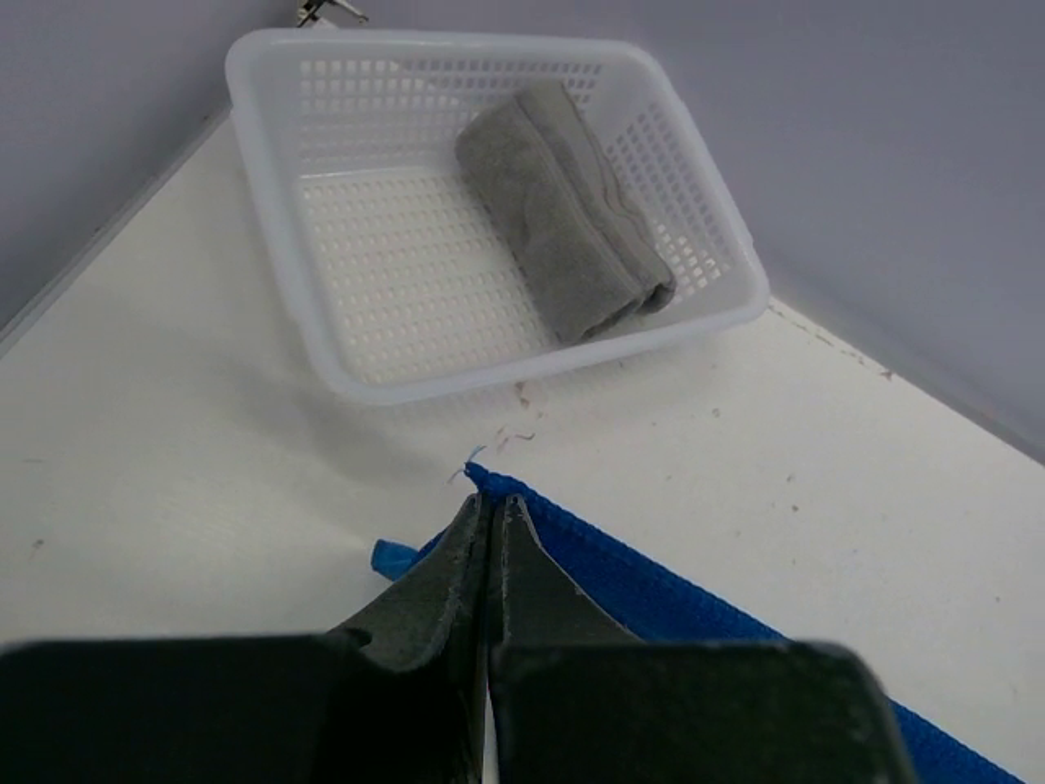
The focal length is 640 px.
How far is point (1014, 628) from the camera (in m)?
0.604
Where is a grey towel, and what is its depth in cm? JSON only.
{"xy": [578, 237], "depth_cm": 45.8}
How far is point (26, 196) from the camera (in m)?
0.380
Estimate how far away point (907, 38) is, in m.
0.454
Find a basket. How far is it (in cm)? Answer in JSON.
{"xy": [400, 281], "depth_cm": 48.9}
